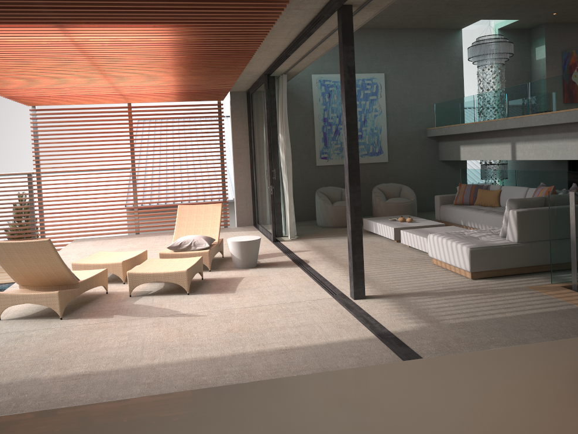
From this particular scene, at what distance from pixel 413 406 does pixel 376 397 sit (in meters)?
0.09

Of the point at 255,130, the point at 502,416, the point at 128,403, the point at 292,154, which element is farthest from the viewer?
the point at 292,154

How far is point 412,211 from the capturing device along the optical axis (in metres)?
10.6

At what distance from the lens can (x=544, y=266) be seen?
602 cm

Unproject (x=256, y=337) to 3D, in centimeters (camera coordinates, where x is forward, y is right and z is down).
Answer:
(443, -27, 101)

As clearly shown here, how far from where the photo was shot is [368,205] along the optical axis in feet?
39.4

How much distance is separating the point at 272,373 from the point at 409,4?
8.36 m

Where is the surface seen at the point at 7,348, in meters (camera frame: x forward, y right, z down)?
(4.47, -2.38, 1.11)

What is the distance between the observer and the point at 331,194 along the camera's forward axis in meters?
10.8

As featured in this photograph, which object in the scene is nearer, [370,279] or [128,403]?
[128,403]

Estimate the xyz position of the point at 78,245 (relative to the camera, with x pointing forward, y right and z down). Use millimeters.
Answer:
(9927, -4030, 543)

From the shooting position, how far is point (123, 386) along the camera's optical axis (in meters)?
3.61

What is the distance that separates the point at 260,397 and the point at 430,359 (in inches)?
19.7

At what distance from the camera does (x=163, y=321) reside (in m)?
4.98

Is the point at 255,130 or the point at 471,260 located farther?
the point at 255,130

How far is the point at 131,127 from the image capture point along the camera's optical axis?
10828 mm

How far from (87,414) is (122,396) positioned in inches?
93.8

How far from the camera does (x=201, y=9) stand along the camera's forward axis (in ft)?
14.0

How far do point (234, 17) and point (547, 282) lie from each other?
4.24 meters

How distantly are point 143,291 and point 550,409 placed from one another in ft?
18.0

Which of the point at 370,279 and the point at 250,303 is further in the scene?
the point at 370,279

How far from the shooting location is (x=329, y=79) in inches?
453

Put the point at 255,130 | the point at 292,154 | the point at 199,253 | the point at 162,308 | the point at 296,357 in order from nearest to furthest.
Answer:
the point at 296,357
the point at 162,308
the point at 199,253
the point at 255,130
the point at 292,154
